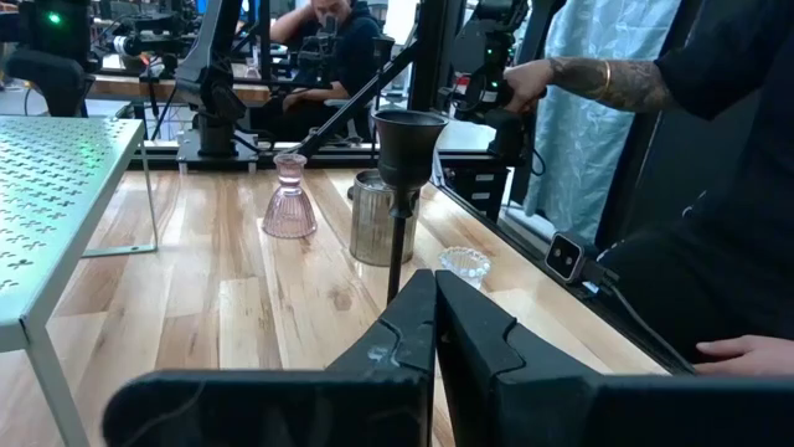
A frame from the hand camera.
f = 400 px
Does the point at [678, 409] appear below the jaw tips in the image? Yes
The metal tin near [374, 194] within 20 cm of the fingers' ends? No
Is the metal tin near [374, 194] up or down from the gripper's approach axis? Down
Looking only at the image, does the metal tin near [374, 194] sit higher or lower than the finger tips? Higher
